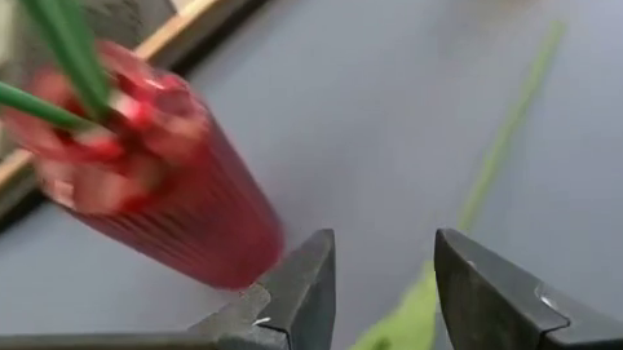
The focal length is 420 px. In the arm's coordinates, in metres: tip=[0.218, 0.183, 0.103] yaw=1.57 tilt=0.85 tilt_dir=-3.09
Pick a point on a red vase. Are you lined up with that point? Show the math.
Red vase: at (150, 173)
Where the gripper would land if lowered vertically: (382, 321)
Offset right in the image ≈ -0.062 m
Offset up in the image ≈ 0.019 m
Image right, in the arm's axes = (cos(yaw), sin(yaw)) = (cos(1.57), sin(1.57)) = (0.001, 1.000)
Image up, in the arm's axes = (-sin(yaw), cos(yaw)) = (-1.000, 0.001)
Move = offset right × image right + offset up × image up = -0.062 × (0.001, 1.000) + 0.019 × (-1.000, 0.001) = (-0.019, -0.062) m
Goal = tip + move = (0.218, 0.183) + (-0.019, -0.062) = (0.199, 0.121) m
Distance to move = √((-0.019)² + (-0.062)²) = 0.065 m
Lined up (within 0.02 m)? 0.065 ≥ 0.02, so no
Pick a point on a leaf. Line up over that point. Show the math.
Leaf: at (401, 327)
Where the gripper would land if lowered vertically: (382, 321)
Offset right in the image ≈ 0.009 m
Offset up in the image ≈ -0.003 m
Image right, in the arm's axes = (cos(yaw), sin(yaw)) = (cos(1.57), sin(1.57)) = (0.001, 1.000)
Image up, in the arm's axes = (-sin(yaw), cos(yaw)) = (-1.000, 0.001)
Move = offset right × image right + offset up × image up = 0.009 × (0.001, 1.000) + (-0.003) × (-1.000, 0.001) = (0.003, 0.009) m
Goal = tip + move = (0.218, 0.183) + (0.003, 0.009) = (0.221, 0.192) m
Distance to move = √(0.003² + 0.009²) = 0.009 m
Already lined up (within 0.02 m)? 0.009 < 0.02, so yes
